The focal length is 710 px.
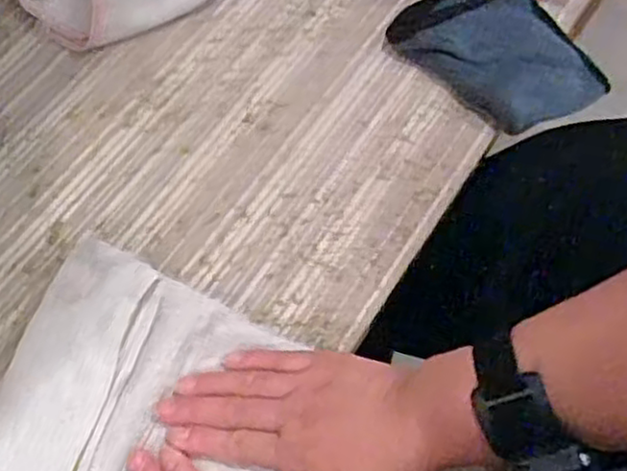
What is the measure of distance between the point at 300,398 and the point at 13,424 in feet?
0.541

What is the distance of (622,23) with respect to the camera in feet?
4.487

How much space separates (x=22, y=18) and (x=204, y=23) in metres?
0.145

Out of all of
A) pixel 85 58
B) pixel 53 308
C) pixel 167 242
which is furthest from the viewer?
pixel 85 58

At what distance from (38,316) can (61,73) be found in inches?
7.89

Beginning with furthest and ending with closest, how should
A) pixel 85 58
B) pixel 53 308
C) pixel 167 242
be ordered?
1. pixel 85 58
2. pixel 167 242
3. pixel 53 308

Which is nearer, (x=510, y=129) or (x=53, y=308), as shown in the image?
(x=53, y=308)

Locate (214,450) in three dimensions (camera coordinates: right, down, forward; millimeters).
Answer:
(-57, 122, 409)

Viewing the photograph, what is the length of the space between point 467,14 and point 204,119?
0.223 m

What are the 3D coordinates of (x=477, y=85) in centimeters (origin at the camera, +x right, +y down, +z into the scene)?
(12.5, -11.5, 54.4)

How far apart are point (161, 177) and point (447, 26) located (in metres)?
0.252

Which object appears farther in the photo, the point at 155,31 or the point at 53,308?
the point at 155,31

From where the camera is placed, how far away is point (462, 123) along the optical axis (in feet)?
1.766

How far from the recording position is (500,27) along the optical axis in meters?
0.555

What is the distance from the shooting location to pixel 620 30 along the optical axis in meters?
1.375

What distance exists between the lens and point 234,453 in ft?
1.339

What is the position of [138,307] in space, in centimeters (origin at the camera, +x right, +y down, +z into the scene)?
(-10.8, 4.4, 43.2)

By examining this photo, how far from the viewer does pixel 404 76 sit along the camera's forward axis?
0.546 metres

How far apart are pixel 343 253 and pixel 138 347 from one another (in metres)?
0.151

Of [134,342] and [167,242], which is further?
[167,242]

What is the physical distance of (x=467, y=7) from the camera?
1.839 ft

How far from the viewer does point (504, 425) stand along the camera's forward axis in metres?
0.364

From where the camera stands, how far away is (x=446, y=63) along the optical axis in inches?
21.56
